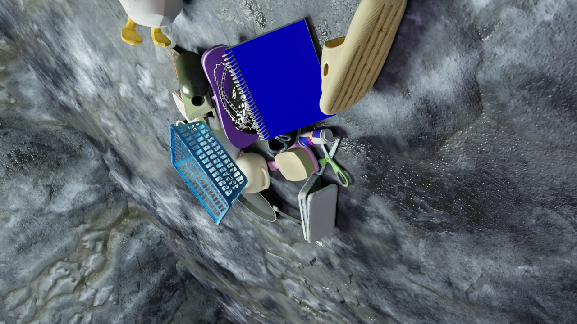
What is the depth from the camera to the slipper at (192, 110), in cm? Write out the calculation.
Edges: (174, 101), (210, 101)
Physical size parallel to the image plane ≈ 11.0 cm
Size in the image = 210 − 174 = 36 px
Focal length ≈ 410 px
Distance from the camera = focal length × physical size / size in the image = 410 × 11.0 / 36 = 125.3 cm
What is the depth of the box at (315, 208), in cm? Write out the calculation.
Edges: (317, 174), (313, 242)
Physical size parallel to the image plane ≈ 18.5 cm
Size in the image = √((317 − 313)² + (242 − 174)²) = 68 px
Distance from the camera = focal length × physical size / size in the image = 410 × 18.5 / 68 = 111.5 cm
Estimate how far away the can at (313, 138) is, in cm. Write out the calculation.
Edges: (297, 141), (332, 134)
Physical size parallel to the image plane ≈ 8.1 cm
Size in the image = √((332 − 297)² + (141 − 134)²) = 36 px
Distance from the camera = focal length × physical size / size in the image = 410 × 8.1 / 36 = 92.2 cm
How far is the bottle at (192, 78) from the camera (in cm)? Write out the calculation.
Edges: (183, 52), (200, 105)
Physical size parallel to the image plane ≈ 14.1 cm
Size in the image = √((200 − 183)² + (105 − 52)²) = 56 px
Distance from the camera = focal length × physical size / size in the image = 410 × 14.1 / 56 = 103.2 cm
